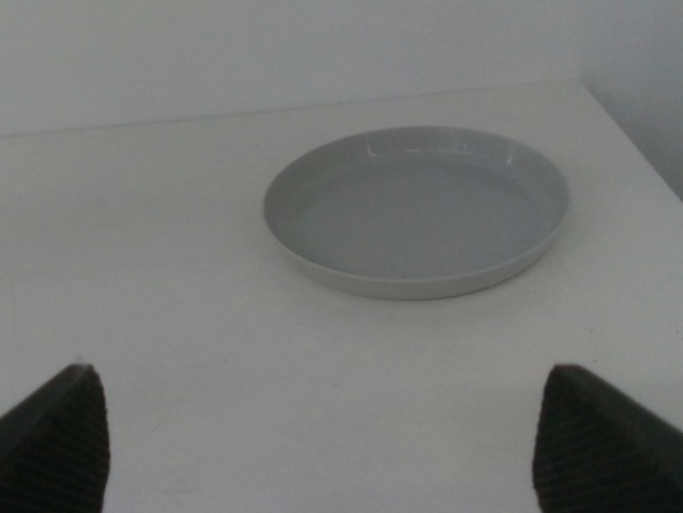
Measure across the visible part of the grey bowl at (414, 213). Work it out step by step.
True size ≈ 17.7 cm
Edges: (265, 212), (565, 212)
Size in pixels = 565 - 265 = 300 px
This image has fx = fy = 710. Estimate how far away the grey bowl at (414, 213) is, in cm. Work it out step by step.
Distance from the camera = focal length · true size / size in pixels = 710 · 17.7 / 300 = 41.9 cm
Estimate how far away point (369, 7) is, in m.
0.576
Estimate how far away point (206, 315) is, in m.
0.396
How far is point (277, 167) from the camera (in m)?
0.534
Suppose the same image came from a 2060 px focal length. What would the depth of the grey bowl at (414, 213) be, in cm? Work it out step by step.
Distance from the camera = focal length · true size / size in pixels = 2060 · 17.7 / 300 = 121.5 cm
